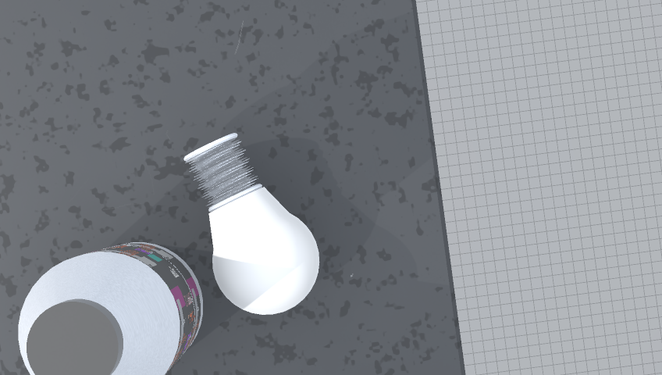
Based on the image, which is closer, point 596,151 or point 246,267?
point 246,267

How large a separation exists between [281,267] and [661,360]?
2.942 feet

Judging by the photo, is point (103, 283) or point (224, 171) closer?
point (103, 283)

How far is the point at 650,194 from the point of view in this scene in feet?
4.887

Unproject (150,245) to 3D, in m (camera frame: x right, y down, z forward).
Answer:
(-0.077, 0.025, 0.687)

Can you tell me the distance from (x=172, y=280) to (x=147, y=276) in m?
0.043

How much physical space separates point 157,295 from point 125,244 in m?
0.099

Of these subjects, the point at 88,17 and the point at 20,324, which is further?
the point at 88,17

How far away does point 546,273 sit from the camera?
148.9 centimetres

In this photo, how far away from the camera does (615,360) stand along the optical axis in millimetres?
1489

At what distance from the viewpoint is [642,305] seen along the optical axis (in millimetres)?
1489

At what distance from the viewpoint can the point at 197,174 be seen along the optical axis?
26.61 inches

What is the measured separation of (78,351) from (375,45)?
23.7 cm

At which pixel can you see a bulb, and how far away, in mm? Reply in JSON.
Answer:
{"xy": [253, 235], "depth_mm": 665}

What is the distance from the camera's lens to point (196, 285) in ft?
2.277

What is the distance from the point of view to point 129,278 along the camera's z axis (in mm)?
571

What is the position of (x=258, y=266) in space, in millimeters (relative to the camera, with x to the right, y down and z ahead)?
(-30, 32, 662)

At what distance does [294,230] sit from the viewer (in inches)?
26.43
